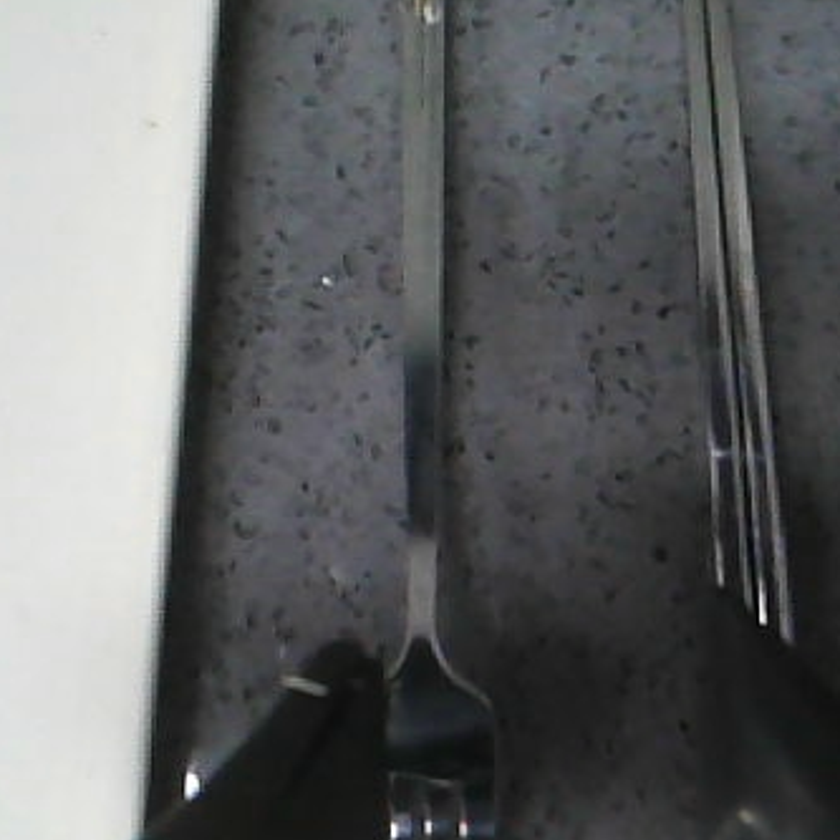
the fork near (442,720) forward distance from tips along the tool axis = 71 millimeters
the fork near (442,720) left-right offset from the fingertips = Left 17 millimeters
